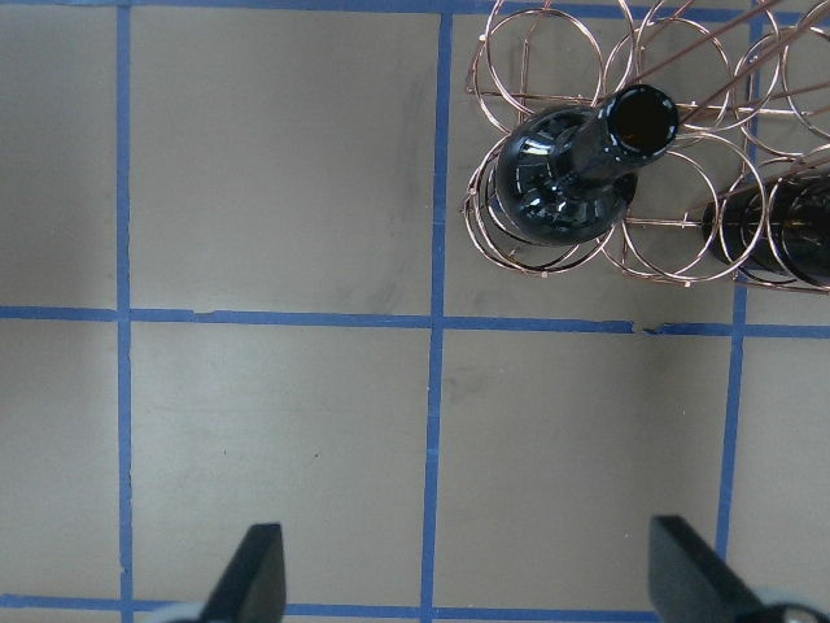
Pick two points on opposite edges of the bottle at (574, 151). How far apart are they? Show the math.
Physical size ≈ 6.4 cm
Endpoints: (527, 120), (634, 191)
Apparent size = sqrt((634 - 527)^2 + (191 - 120)^2) = 128 px
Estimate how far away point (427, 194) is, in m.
0.461
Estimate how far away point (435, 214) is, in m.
0.462
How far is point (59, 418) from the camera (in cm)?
47.3
